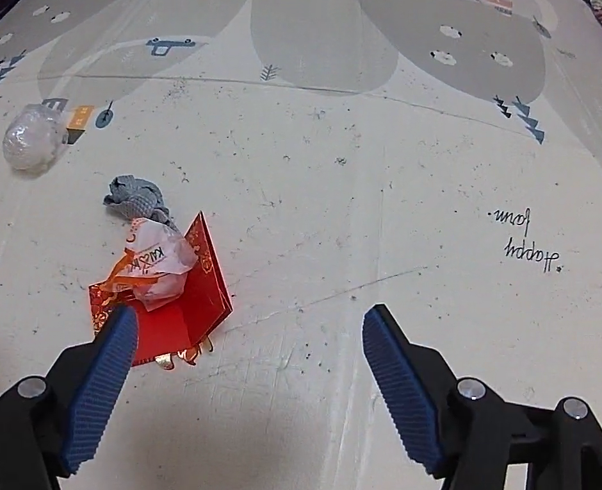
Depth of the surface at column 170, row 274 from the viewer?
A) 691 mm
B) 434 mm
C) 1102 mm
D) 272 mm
D) 272 mm
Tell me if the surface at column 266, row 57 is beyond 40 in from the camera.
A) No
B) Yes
A) No
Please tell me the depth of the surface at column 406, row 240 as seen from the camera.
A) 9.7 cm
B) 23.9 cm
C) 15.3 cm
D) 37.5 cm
D) 37.5 cm
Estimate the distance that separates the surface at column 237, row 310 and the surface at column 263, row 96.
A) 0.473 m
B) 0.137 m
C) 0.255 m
C) 0.255 m
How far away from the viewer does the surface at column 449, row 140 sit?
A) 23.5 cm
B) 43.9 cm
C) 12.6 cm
B) 43.9 cm
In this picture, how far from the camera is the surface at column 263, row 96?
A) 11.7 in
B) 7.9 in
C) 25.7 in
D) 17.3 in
D) 17.3 in
